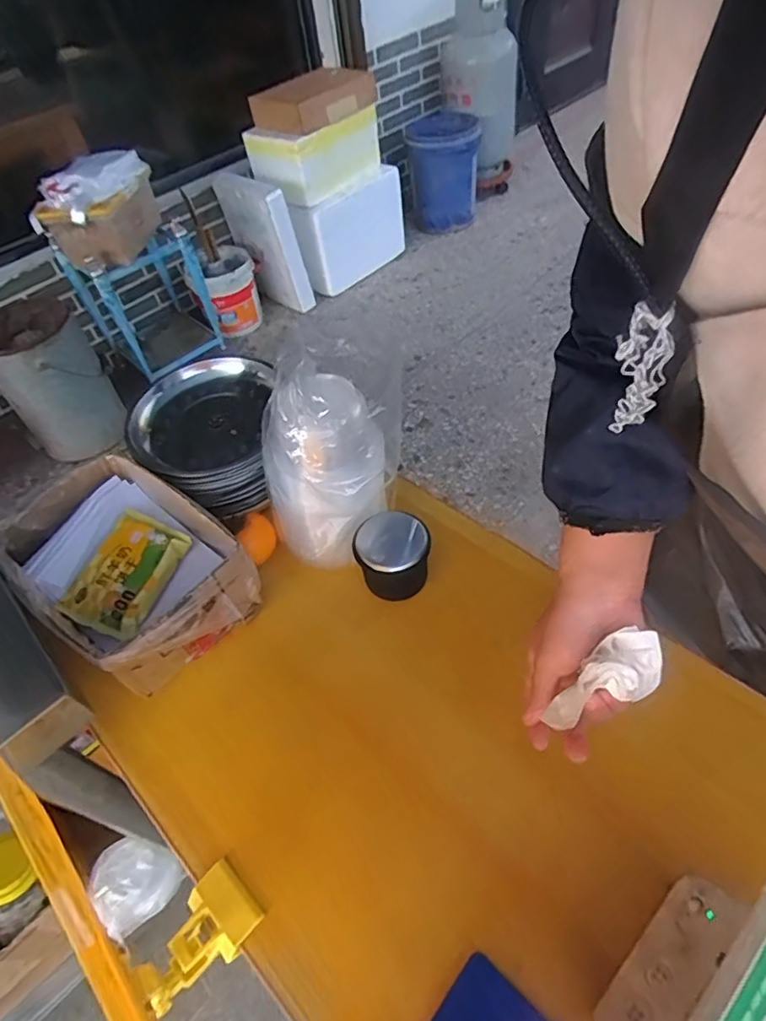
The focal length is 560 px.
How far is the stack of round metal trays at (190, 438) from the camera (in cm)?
63.6
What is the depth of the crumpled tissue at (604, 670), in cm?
37.1
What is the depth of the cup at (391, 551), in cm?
54.9
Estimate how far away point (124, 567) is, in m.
0.538
